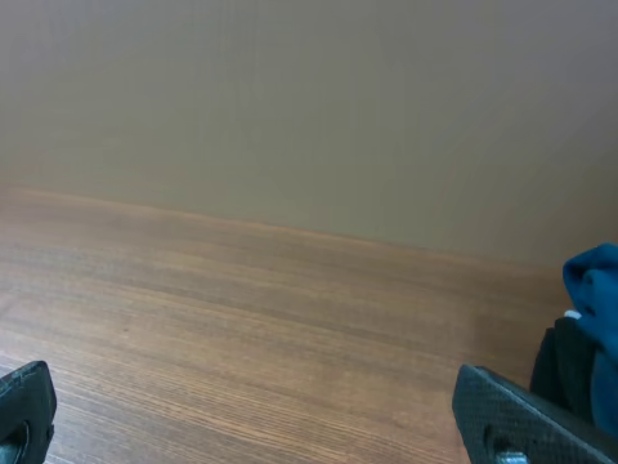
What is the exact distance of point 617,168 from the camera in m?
0.54

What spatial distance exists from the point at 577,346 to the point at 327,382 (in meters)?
0.21

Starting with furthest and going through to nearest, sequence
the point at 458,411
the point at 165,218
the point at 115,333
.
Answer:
1. the point at 165,218
2. the point at 115,333
3. the point at 458,411

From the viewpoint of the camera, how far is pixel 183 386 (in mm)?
339

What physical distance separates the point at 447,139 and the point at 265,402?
400mm

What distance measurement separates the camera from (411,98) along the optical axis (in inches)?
21.45

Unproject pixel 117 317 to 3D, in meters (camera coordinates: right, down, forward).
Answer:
(-0.197, 0.088, 0.410)

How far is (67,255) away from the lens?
1.688 feet

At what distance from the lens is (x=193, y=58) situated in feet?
1.88

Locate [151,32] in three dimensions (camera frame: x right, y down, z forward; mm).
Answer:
(-223, -282, 567)

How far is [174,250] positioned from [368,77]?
34.0 centimetres

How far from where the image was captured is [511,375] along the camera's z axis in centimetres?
39.6

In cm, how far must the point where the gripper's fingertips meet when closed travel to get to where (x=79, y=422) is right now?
28.0

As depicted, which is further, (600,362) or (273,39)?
(273,39)

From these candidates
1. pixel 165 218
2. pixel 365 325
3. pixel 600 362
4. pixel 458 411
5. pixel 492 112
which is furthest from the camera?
pixel 165 218

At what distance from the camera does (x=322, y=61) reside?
545 mm

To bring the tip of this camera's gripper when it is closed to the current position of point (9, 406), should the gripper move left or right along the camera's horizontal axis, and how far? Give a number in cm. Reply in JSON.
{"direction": "left", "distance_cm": 4.5}

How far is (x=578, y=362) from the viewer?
14.10 inches

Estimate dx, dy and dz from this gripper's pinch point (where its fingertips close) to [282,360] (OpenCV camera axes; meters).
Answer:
(-0.014, 0.082, 0.287)

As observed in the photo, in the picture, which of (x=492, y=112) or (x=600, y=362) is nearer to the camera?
(x=600, y=362)

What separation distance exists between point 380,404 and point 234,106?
434 mm

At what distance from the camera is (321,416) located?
0.33 metres

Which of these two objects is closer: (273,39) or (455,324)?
(455,324)

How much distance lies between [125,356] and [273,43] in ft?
1.39

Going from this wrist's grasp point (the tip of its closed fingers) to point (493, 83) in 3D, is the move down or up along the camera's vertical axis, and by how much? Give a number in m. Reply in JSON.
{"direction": "up", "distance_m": 0.212}

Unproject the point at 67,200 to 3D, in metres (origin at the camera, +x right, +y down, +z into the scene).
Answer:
(-0.419, -0.055, 0.683)

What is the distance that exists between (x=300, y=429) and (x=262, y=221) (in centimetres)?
38.8
